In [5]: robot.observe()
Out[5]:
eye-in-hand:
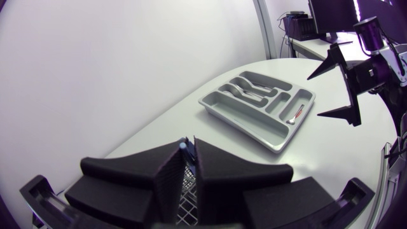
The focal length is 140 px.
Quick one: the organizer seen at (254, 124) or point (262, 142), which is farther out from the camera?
The organizer seen at (254, 124) is farther.

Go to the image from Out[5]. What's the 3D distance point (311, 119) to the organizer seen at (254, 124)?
Around 194 mm.

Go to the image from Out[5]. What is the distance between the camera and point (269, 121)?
385 mm.

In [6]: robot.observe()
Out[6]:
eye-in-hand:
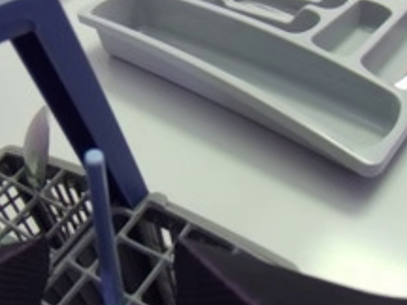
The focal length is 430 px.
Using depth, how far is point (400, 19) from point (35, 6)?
approx 404 mm

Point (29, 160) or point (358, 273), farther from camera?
I think point (358, 273).

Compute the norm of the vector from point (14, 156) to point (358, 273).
That's roughly 211 mm.

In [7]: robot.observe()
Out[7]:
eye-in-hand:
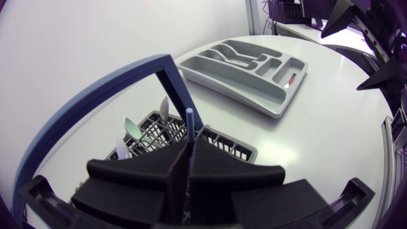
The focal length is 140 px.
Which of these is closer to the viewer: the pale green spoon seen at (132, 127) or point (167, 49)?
That's the pale green spoon seen at (132, 127).

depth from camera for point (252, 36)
Point (252, 36) sits about 725 mm away.

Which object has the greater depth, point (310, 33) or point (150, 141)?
Point (310, 33) is deeper.

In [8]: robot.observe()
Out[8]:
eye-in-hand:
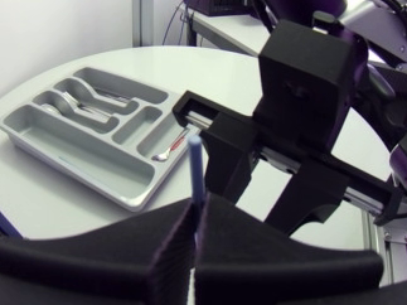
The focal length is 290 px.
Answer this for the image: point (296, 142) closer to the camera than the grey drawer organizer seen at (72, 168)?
Yes.

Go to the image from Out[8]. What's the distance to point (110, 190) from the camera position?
Its depth is about 391 mm.

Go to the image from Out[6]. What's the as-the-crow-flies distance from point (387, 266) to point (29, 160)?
About 220 mm, straight-line.

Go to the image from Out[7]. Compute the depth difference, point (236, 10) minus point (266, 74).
My estimate is 519 mm.

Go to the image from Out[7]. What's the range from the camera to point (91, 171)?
The depth is 38 mm.

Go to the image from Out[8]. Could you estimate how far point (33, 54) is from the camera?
Somewhere near 716 mm.

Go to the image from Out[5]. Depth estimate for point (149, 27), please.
It's roughly 557 mm from the lens.

